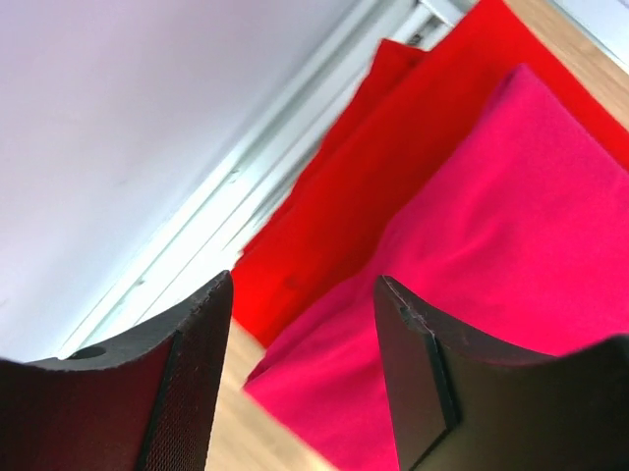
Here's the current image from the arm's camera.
Prompt: In 3D, how far are the fingertips from the cloth seen at (512, 239)?
Response: about 10.5 cm

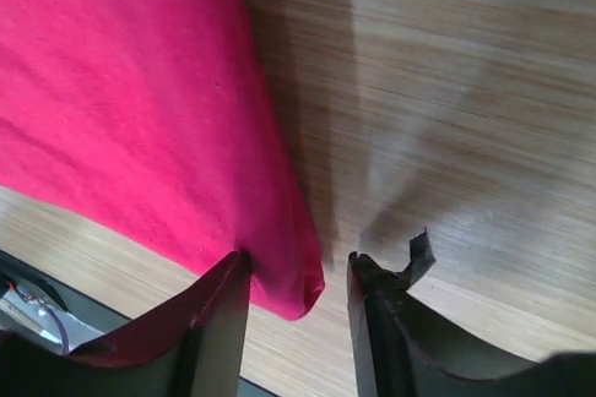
Prompt: In 3D, how far are the fingertips from the cloth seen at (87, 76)?
Response: about 8.1 cm

